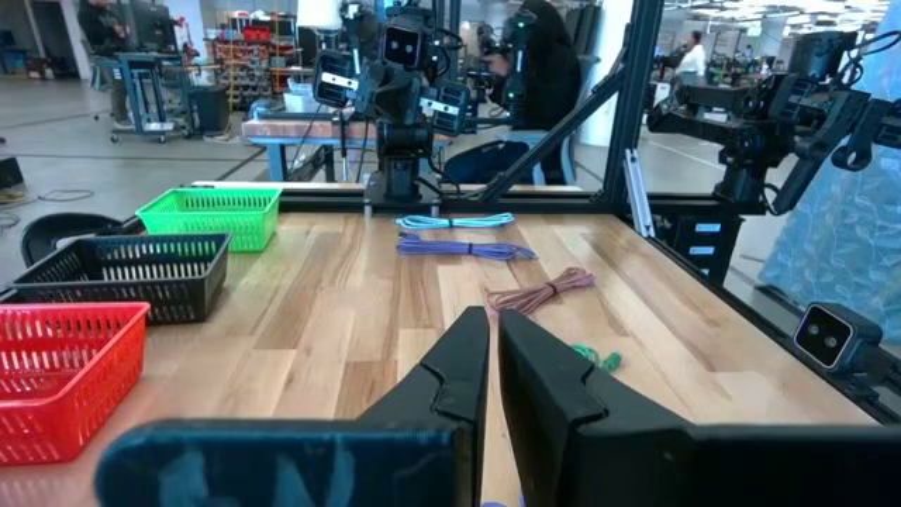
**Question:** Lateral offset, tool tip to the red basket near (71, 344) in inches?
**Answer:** Left by 12.0 inches

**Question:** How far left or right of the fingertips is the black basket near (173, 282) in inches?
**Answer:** Left by 10.3 inches

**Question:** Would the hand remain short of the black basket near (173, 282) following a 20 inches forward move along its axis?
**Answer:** No

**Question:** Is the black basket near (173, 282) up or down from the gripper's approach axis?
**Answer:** Down

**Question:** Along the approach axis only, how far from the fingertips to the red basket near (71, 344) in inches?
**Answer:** Approx. 8.0 inches

